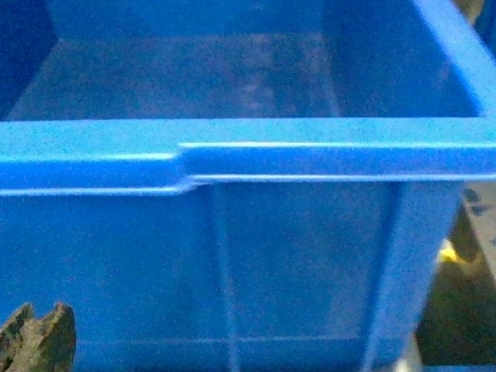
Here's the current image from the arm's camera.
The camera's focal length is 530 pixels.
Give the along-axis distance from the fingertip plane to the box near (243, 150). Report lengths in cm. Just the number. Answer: 7
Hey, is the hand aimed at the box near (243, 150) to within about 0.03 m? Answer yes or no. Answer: Yes
